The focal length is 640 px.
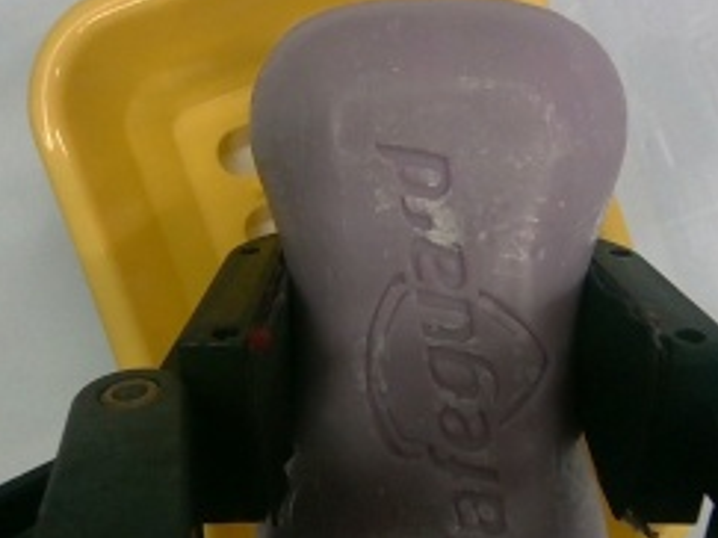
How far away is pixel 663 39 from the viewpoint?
13.9 centimetres

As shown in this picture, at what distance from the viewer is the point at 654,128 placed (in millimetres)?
140

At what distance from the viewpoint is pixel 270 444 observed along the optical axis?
75 millimetres

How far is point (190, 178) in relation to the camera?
135 mm

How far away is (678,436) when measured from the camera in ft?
0.23

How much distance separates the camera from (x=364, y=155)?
0.07 m

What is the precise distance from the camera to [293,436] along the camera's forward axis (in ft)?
0.27

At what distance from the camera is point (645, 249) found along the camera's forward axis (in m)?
0.14

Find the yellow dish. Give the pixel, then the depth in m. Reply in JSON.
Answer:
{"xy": [98, 104], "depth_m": 0.119}

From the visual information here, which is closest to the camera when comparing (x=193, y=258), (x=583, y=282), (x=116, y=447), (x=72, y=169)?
(x=116, y=447)

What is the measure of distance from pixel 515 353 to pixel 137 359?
0.07 m

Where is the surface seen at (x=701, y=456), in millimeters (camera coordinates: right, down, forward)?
(38, 21, 71)

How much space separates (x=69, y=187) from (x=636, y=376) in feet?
0.31

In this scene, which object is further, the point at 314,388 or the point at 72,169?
the point at 72,169

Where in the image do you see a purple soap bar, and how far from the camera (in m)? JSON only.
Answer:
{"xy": [438, 341], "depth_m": 0.069}

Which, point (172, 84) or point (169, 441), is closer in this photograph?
point (169, 441)

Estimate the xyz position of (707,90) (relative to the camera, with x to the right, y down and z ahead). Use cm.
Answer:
(7.7, -4.0, 13.9)

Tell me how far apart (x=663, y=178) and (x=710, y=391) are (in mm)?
85

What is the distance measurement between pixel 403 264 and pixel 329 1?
0.08 metres
